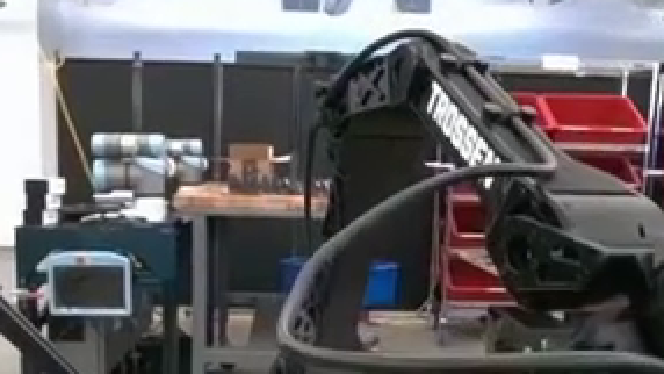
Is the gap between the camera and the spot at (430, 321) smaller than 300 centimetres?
no

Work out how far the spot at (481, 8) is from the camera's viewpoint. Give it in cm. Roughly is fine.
476 centimetres

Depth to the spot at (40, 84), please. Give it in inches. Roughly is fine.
162 inches

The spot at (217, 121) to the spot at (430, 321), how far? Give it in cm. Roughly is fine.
143 centimetres

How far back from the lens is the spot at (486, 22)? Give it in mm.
4750 millimetres

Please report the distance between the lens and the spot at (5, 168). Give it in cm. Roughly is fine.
407 centimetres

